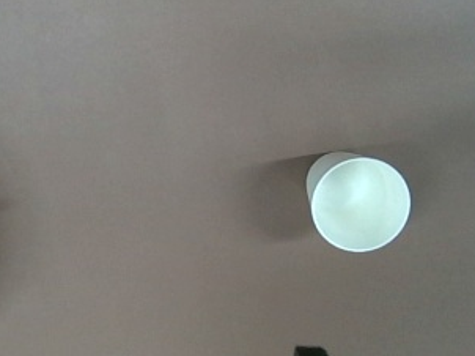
Is the claim 'the white cup is not on the right side of the photo' correct? -> no
To tow the white cup toward the nearer side edge of the picture, do you pull it left? -> no
